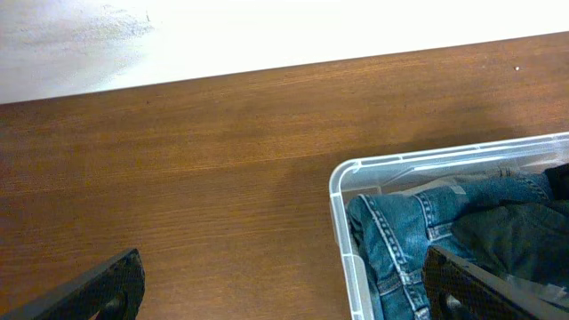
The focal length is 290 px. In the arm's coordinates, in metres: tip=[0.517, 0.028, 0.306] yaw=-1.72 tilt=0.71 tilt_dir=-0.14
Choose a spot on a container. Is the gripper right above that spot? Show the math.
Container: pixel (386, 173)
Going straight down, the gripper lands at: (283, 241)
Error right in the image ≈ 0.116 m
Error up in the image ≈ 0.078 m
Image right, in the arm's axes = (cos(yaw), sin(yaw)) = (cos(-1.72), sin(-1.72)) = (-0.149, -0.989)
Image up, in the arm's axes = (-sin(yaw), cos(yaw)) = (0.989, -0.149)
Move = error right × image right + error up × image up = 0.116 × (-0.149, -0.989) + 0.078 × (0.989, -0.149) = (0.060, -0.126) m
Goal = tip + move = (0.517, 0.028) + (0.060, -0.126) = (0.577, -0.098) m
Distance to move = √(0.060² + (-0.126)²) = 0.140 m
Lined up (within 0.02 m)? 0.140 ≥ 0.02, so no
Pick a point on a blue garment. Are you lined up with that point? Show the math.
Blue garment: pixel (400, 223)
Going straight down, the gripper lands at: (283, 241)
Error right in the image ≈ 0.123 m
Error up in the image ≈ 0.022 m
Image right, in the arm's axes = (cos(yaw), sin(yaw)) = (cos(-1.72), sin(-1.72)) = (-0.149, -0.989)
Image up, in the arm's axes = (-sin(yaw), cos(yaw)) = (0.989, -0.149)
Move = error right × image right + error up × image up = 0.123 × (-0.149, -0.989) + 0.022 × (0.989, -0.149) = (0.003, -0.125) m
Goal = tip + move = (0.517, 0.028) + (0.003, -0.125) = (0.520, -0.097) m
Distance to move = √(0.003² + (-0.125)²) = 0.125 m
Lined up (within 0.02 m)? 0.125 ≥ 0.02, so no
